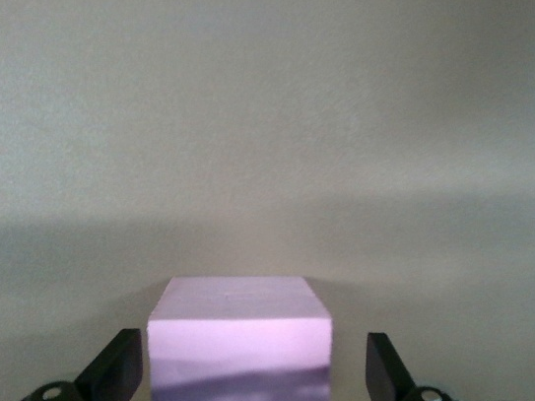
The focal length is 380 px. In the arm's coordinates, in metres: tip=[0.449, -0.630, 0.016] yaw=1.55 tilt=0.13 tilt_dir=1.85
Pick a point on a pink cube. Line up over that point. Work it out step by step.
Pink cube: at (241, 336)
Going straight down, the gripper lands at: (255, 351)
Error right in the picture: about -0.005 m
Error up in the picture: about 0.022 m
Picture right, in the arm's axes = (cos(yaw), sin(yaw)) = (cos(1.55), sin(1.55)) = (0.021, 1.000)
Picture up, in the arm's axes = (-sin(yaw), cos(yaw)) = (-1.000, 0.021)
Move = error right * picture right + error up * picture up = -0.005 * (0.021, 1.000) + 0.022 * (-1.000, 0.021) = (-0.022, -0.005) m
Goal = tip + move = (0.449, -0.630) + (-0.022, -0.005) = (0.427, -0.635) m
Length of the move = sqrt((-0.022)^2 + (-0.005)^2) = 0.023 m
Lined up to begin with (within 0.02 m)? 0.023 >= 0.02, so no
